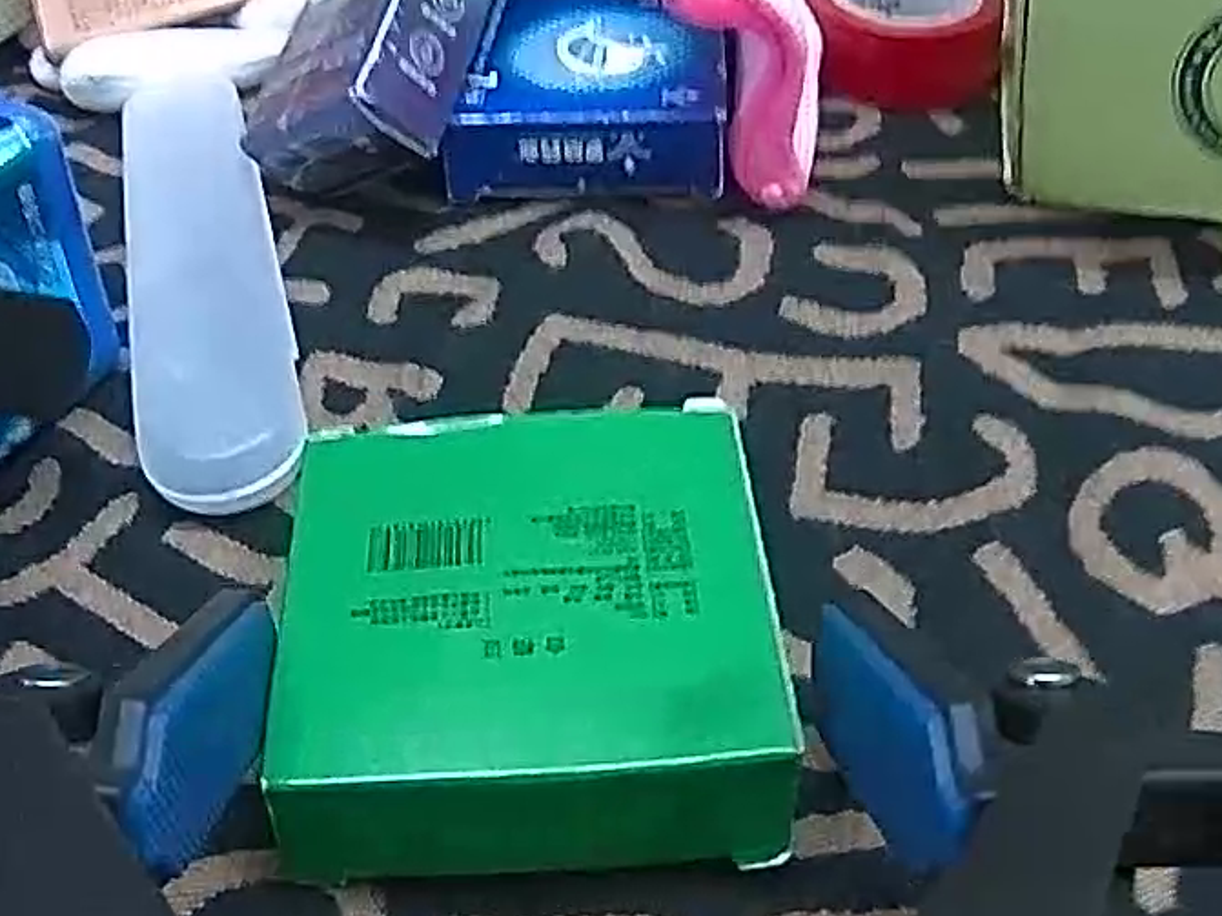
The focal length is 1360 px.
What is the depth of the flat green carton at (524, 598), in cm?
16.7
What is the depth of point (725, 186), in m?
0.284
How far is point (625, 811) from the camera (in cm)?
14.9
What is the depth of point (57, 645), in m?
0.195
